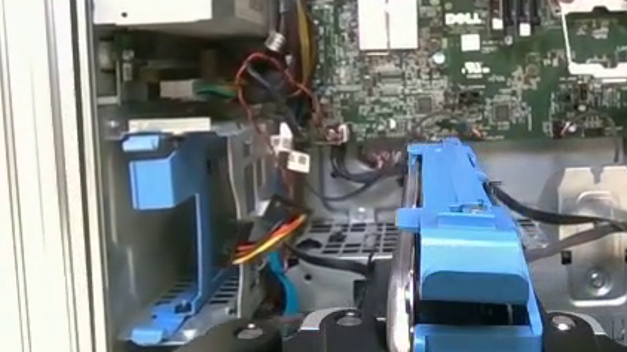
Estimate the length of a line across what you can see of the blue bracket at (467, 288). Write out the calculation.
Actual size ≈ 2.0 cm
Edges: (418, 292), (531, 284)
Apparent size = √((531 - 418)² + (292 - 284)²) = 113 px
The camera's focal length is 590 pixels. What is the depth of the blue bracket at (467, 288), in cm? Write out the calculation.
Depth = focal length × actual size / apparent size = 590 × 2.0 / 113 = 10.4 cm
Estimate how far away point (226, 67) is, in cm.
43.0
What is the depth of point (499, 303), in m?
0.11
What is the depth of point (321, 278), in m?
0.37
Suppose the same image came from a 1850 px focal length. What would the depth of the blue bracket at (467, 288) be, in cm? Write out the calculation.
Depth = focal length × actual size / apparent size = 1850 × 2.0 / 113 = 32.7 cm
